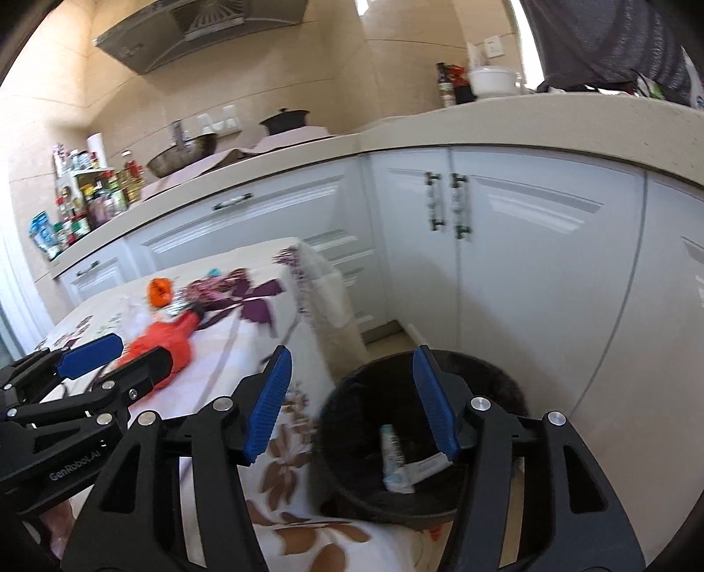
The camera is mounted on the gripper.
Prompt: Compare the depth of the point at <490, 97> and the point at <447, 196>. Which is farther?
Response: I think the point at <490, 97>.

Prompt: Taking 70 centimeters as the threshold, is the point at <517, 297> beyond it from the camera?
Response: nope

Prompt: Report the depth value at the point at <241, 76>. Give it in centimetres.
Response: 93.5 centimeters or so.

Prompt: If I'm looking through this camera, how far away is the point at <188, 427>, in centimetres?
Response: 6.4 centimeters from the camera.

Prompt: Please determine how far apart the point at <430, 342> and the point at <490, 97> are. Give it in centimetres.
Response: 80.0 centimeters

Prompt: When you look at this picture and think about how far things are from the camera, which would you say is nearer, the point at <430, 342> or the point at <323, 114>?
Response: It's the point at <430, 342>.

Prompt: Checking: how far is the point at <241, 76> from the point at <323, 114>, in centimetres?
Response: About 46.7 centimeters.

